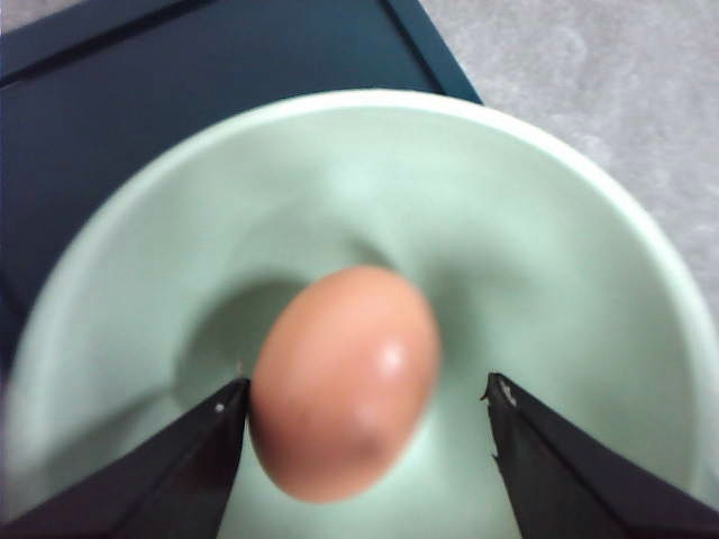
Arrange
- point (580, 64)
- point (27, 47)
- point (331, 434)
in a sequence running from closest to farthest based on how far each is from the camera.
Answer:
point (331, 434)
point (27, 47)
point (580, 64)

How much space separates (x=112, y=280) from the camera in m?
0.10

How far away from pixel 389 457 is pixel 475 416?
50mm

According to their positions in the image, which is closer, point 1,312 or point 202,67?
point 1,312

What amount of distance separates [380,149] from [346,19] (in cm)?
7.6

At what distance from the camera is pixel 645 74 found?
7.63 inches

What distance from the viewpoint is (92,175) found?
0.492ft

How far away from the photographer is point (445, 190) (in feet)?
0.43

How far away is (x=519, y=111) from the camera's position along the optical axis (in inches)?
7.15

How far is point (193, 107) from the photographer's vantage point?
0.520 feet

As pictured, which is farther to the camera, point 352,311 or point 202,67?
point 202,67

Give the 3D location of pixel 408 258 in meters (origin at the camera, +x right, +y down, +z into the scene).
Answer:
(0.010, -0.003, 0.150)

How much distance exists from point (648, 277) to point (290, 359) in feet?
0.27

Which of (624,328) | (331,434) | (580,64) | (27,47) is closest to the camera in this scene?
(331,434)

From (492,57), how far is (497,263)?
0.279 ft

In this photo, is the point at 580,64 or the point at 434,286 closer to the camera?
the point at 434,286

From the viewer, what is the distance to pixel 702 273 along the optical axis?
185mm

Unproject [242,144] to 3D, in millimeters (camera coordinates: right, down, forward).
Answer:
(-27, -26, 105)

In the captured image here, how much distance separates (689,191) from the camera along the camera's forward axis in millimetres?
189

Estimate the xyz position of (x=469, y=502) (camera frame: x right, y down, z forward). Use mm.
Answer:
(27, 66, 145)

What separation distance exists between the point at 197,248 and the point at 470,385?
0.09m

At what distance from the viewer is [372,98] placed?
109mm

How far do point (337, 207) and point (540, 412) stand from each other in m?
0.07
